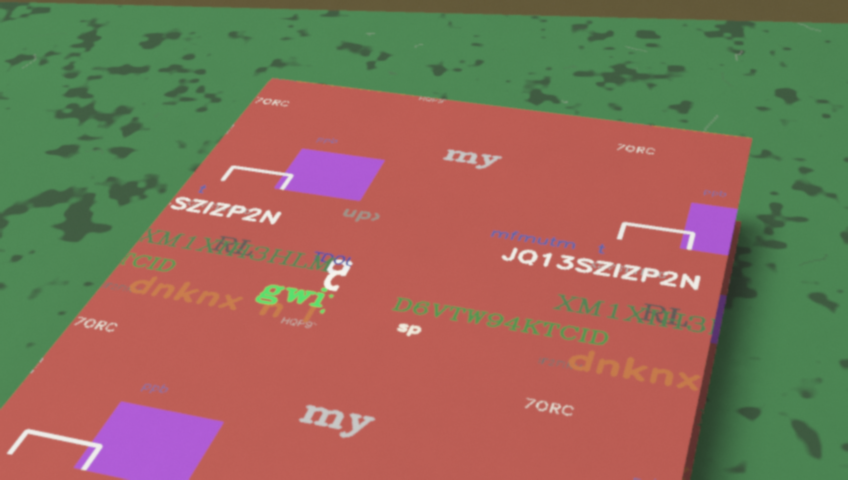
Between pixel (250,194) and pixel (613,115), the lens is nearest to pixel (250,194).
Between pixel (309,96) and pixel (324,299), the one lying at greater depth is pixel (309,96).
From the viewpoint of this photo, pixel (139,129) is 0.363 meters away.
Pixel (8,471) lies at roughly 0.225 meters from the camera.
